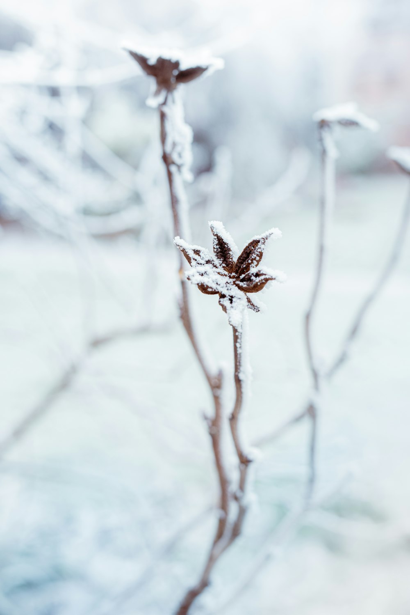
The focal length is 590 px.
To grasp the star-shaped seed pod located at [230, 270], the gripper must open about 3 cm.
Along its longest axis, the upper dried seed pod located at [171, 67] measures 3 cm.
